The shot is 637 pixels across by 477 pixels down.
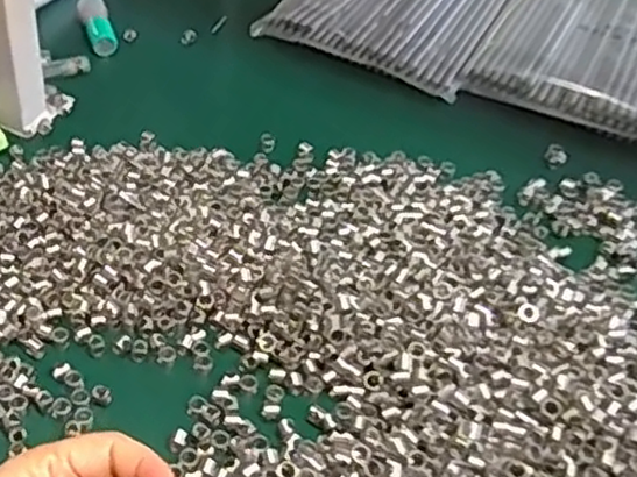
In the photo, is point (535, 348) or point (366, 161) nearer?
point (535, 348)

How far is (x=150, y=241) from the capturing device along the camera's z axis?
49.1cm

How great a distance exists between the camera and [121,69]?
0.681 metres

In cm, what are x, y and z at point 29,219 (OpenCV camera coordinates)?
(-18.8, -1.3, 50.0)

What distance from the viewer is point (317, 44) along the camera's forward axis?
0.735 m

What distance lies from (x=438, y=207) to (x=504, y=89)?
0.176 m

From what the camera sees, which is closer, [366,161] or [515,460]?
[515,460]

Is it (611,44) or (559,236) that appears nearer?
(559,236)

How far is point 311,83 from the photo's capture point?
710 millimetres

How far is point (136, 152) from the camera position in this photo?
22.52 inches

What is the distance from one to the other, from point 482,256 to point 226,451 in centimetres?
22.1

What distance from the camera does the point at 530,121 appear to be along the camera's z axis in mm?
696

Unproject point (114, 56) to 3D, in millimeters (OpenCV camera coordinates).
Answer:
(-178, -157, 689)

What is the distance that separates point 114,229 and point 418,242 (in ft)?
0.662

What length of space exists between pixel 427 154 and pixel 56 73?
0.305 metres

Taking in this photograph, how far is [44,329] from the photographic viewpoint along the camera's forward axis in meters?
0.450

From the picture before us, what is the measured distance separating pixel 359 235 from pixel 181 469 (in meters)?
0.217

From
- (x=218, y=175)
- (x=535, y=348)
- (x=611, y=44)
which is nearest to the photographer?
(x=535, y=348)

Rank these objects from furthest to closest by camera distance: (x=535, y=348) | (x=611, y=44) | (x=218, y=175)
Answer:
(x=611, y=44) → (x=218, y=175) → (x=535, y=348)

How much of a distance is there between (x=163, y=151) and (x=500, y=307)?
0.834ft

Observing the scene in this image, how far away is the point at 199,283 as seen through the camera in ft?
1.572

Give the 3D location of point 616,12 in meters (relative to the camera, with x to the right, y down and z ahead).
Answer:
(0.266, -0.206, 0.821)

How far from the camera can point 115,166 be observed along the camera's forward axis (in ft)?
1.811
